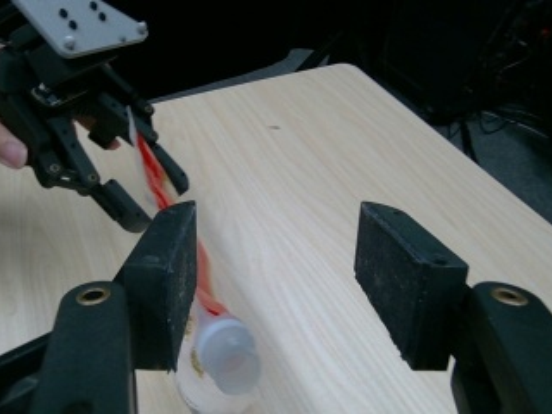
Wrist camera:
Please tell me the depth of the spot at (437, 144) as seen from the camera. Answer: 53.5 cm.
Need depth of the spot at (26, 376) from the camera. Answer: 5.9 cm.
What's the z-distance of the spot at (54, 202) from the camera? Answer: 37.8 cm.
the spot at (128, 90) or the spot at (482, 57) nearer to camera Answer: The spot at (128, 90).
